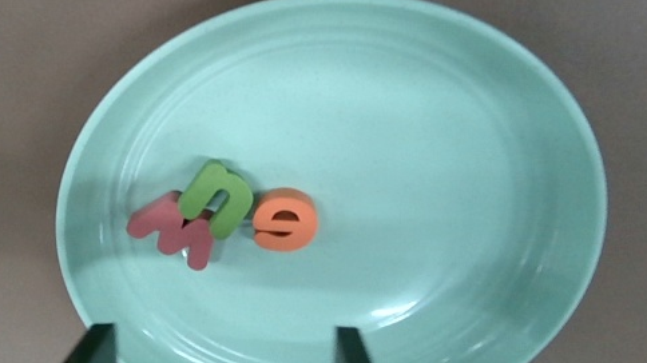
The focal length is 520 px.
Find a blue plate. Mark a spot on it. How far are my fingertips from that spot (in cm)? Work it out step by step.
Where the fingertips would meet: at (228, 350), depth: about 16.4 cm
Blue plate: at (444, 156), depth: about 19.5 cm
Forward = object depth - fingertip depth = 19.5 - 16.4 = 3.1 cm
Right of the fingertips: about 7.9 cm
Down from the fingertips: about -6.2 cm
Distance = sqrt(forward^2 + right^2 + down^2) = sqrt(3.1^2 + 7.9^2 + (-6.2)^2) = 10.5 cm
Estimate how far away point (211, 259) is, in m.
0.217
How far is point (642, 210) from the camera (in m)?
0.212
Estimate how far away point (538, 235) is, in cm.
20.2
